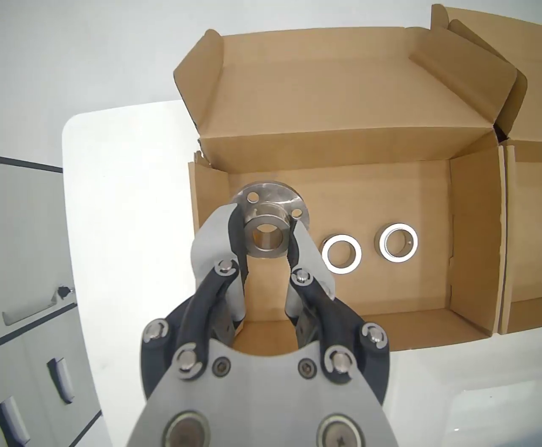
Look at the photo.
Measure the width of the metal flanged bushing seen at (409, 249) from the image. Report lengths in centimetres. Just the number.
5.4

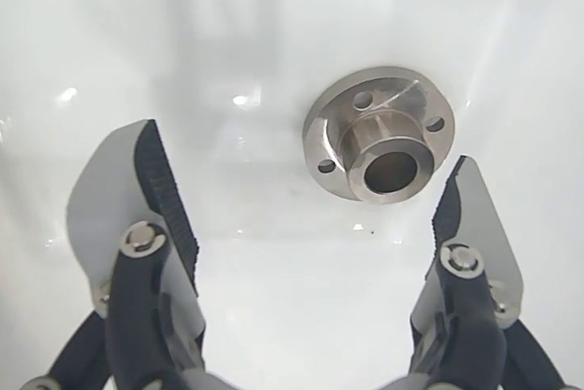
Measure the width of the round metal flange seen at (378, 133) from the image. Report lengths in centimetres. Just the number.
5.8

